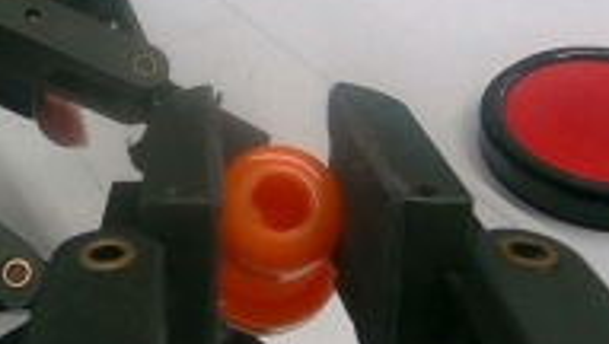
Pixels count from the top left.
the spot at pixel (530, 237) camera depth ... 7.9 centimeters
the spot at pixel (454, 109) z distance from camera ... 24.5 centimeters
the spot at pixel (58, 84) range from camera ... 13.5 centimeters
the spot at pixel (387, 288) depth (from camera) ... 8.1 centimeters
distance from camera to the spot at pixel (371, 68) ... 26.4 centimeters
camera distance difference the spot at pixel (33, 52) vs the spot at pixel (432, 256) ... 4.6 centimeters
